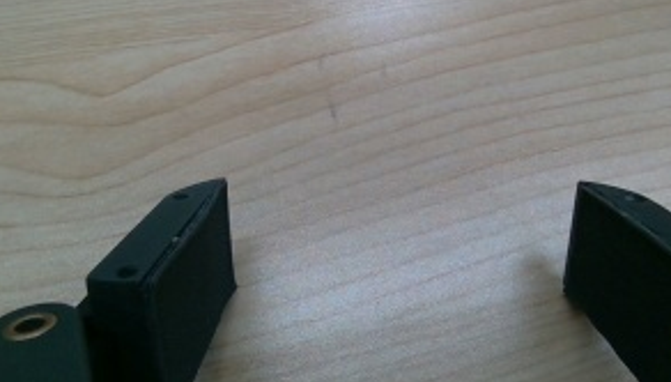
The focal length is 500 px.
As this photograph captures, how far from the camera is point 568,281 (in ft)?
0.34

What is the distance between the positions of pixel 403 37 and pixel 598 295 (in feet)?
0.29

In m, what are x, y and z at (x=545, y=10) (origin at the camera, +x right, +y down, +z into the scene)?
(0.062, -0.053, 0.143)

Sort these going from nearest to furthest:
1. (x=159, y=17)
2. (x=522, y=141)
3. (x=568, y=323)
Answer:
(x=568, y=323)
(x=522, y=141)
(x=159, y=17)

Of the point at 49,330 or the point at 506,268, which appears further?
the point at 506,268

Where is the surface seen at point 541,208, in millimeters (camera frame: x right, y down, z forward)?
(48, 4, 114)

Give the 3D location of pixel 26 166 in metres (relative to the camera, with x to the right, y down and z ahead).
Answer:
(-0.075, -0.006, 0.123)

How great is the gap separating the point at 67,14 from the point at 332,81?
0.08m

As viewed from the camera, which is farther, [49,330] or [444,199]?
[444,199]

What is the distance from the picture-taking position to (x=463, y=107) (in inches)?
5.04

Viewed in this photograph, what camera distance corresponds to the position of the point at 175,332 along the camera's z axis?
0.07m

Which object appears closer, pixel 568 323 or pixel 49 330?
pixel 49 330

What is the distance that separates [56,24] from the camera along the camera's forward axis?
14.6 cm

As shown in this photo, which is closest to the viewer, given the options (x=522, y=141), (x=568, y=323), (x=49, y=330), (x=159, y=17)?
(x=49, y=330)

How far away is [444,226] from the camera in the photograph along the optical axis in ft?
0.37

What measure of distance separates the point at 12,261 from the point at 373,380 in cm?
8.2

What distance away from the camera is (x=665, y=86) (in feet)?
0.42

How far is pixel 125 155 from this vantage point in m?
0.12

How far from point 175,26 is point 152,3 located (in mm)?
13

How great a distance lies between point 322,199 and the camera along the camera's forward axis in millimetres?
117

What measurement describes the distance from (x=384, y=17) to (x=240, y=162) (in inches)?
2.41

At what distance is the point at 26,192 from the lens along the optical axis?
0.393ft

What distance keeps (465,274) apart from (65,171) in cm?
9.7
